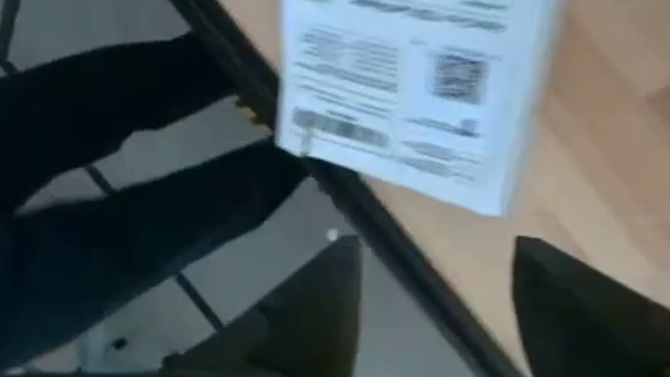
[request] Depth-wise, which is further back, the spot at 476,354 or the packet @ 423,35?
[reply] the spot at 476,354
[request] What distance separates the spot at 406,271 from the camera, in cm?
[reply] 19.0 cm
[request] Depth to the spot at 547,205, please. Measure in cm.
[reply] 15.4 cm
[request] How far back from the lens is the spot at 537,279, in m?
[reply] 0.089 m
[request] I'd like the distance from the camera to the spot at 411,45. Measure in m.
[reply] 0.155 m
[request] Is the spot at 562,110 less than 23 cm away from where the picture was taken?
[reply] yes
